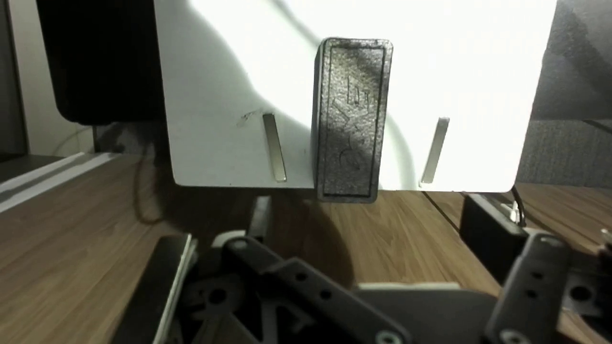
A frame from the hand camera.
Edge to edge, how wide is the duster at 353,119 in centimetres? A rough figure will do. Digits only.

6

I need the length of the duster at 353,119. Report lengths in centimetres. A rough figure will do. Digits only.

13

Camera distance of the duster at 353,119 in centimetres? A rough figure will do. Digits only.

27

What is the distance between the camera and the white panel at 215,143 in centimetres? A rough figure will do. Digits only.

31

